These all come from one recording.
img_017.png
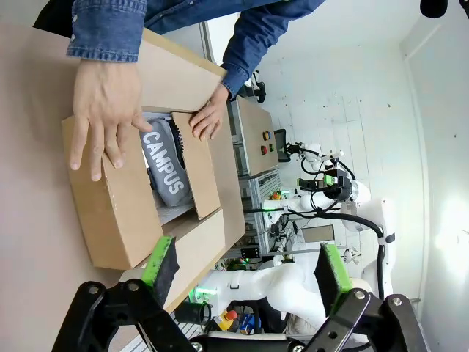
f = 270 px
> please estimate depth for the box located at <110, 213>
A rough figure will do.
Around 36 centimeters.
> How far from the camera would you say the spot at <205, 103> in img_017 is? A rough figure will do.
65 centimeters from the camera.
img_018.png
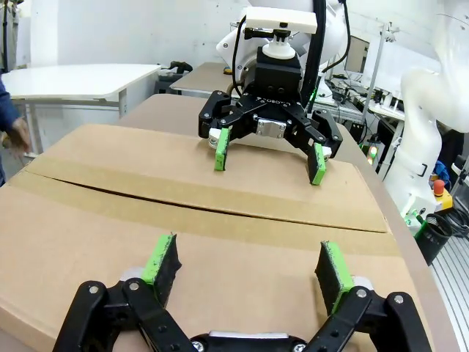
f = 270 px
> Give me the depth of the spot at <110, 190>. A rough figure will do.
I'd say 19 centimeters.
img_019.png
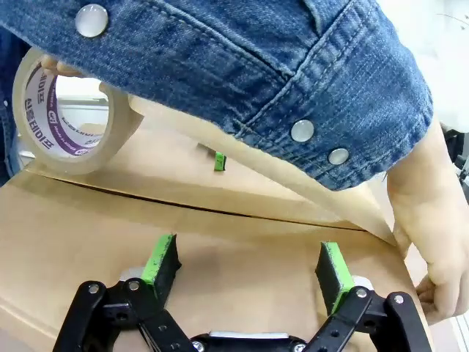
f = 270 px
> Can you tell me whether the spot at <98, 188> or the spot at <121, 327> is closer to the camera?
The spot at <121, 327> is nearer the lens.
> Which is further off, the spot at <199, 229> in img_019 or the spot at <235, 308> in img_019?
The spot at <199, 229> in img_019, by depth.
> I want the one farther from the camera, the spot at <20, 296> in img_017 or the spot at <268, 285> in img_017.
The spot at <268, 285> in img_017 is deeper.
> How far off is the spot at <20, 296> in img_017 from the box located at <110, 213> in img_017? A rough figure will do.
It comes to 19 centimeters.
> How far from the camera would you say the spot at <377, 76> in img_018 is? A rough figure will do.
The spot at <377, 76> in img_018 sits about 143 centimeters away.
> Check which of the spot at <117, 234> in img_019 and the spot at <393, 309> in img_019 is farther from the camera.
That's the spot at <117, 234> in img_019.
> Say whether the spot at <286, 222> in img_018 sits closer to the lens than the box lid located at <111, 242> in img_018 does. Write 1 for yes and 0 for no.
0
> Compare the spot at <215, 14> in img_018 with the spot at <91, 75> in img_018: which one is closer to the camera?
the spot at <91, 75> in img_018
